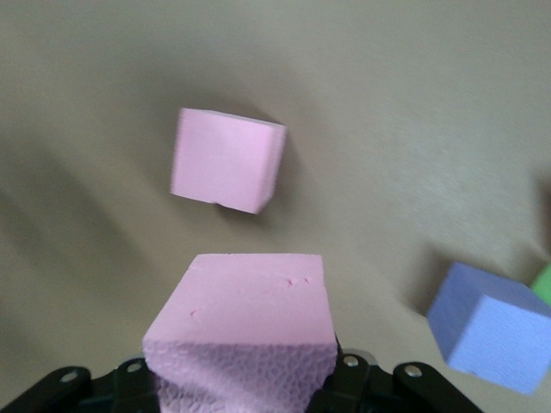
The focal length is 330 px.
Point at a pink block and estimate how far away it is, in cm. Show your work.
Position in the image: (228, 154)
Edges: (216, 202), (234, 115)
Size in pixels = sqrt((234 - 216)**2 + (202 - 115)**2) = 89 px
Real size ~ 6.0 cm
Depth = focal length * real size / size in pixels = 330 * 6.0 / 89 = 22.2 cm
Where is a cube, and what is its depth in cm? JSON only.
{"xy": [491, 324], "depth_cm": 22.1}
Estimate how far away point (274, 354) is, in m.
0.099
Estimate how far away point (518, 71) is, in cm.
23.1
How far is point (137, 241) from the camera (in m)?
0.315
